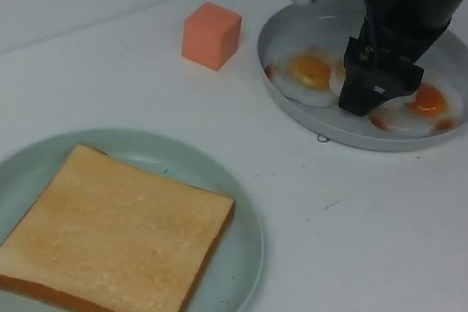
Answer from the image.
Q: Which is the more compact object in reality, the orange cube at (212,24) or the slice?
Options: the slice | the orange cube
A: the orange cube
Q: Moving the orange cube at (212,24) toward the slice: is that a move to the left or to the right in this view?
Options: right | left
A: left
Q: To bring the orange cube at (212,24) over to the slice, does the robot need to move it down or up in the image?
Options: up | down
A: down
